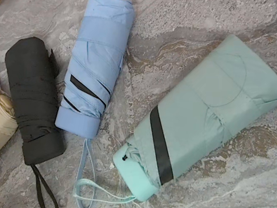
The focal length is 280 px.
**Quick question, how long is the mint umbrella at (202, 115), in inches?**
about 6.4 in

